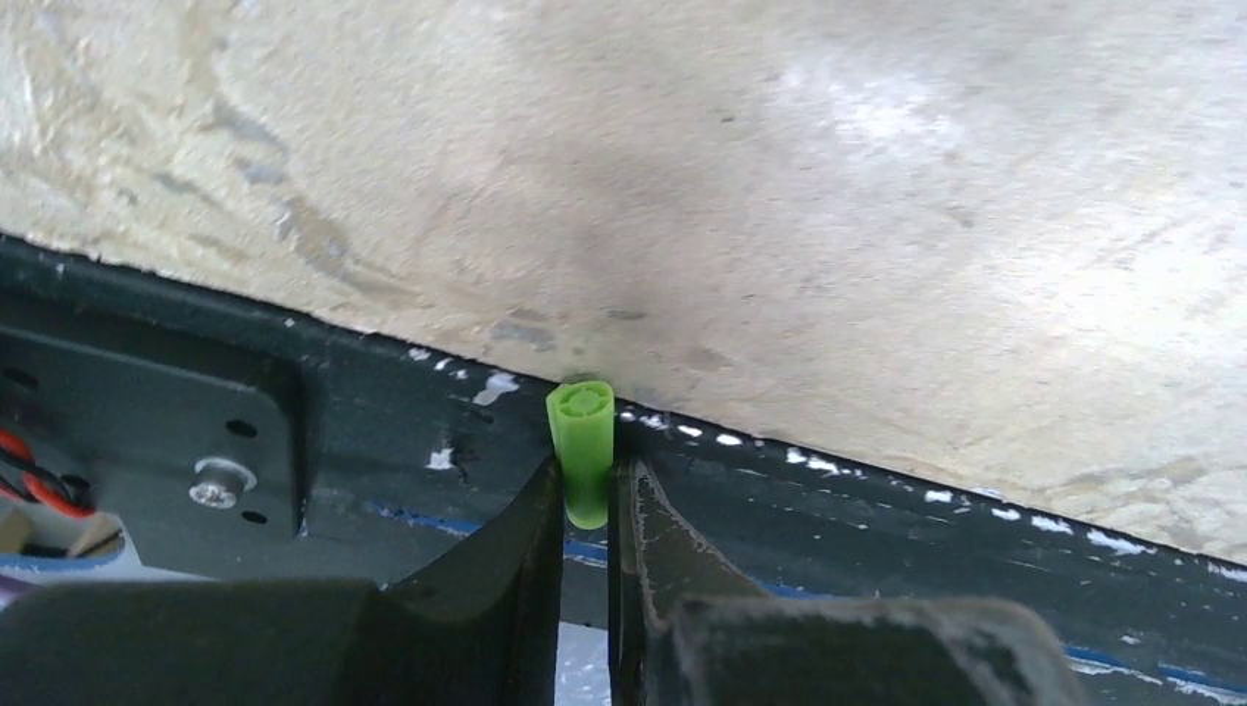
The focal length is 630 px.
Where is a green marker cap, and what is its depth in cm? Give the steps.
Pixel: (583, 441)
Endpoints: (558, 459), (613, 451)
Size in pixels = √((613 - 558)² + (459 - 451)²) = 56 px
Real size ≈ 1.2 cm
Distance = focal length · real size / size in pixels = 630 · 1.2 / 56 = 13.5 cm
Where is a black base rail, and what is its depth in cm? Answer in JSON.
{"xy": [883, 500], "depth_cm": 15.6}
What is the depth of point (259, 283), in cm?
11.6
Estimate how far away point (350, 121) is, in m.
0.092
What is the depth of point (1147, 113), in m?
0.086
